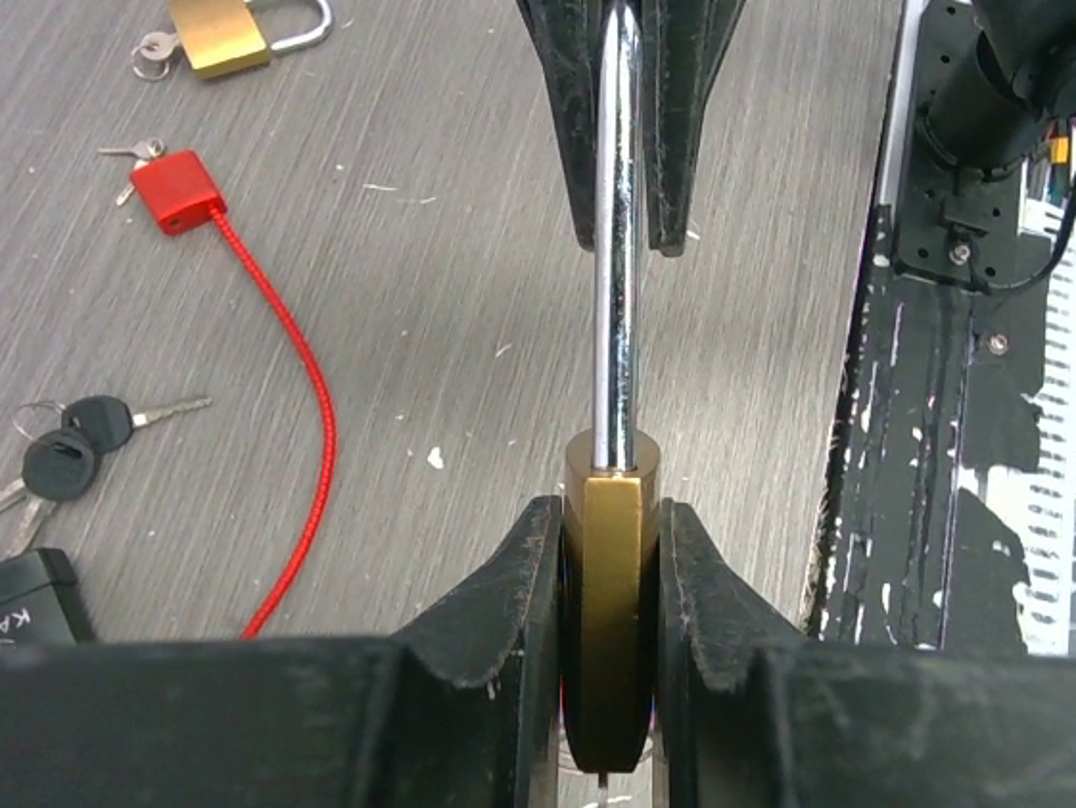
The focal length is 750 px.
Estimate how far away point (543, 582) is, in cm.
9.9
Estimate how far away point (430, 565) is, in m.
0.351
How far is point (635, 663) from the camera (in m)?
0.108
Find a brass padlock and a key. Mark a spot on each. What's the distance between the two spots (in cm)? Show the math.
Brass padlock: pixel (219, 37), depth: about 40.1 cm
Key: pixel (100, 417), depth: about 34.4 cm
Gap across the image: about 20.7 cm
Depth gap = 40.1 - 34.4 = 5.7 cm
Distance = sqrt(gap across the image^2 + depth gap^2) = sqrt(20.7^2 + 5.7^2) = 21.5 cm
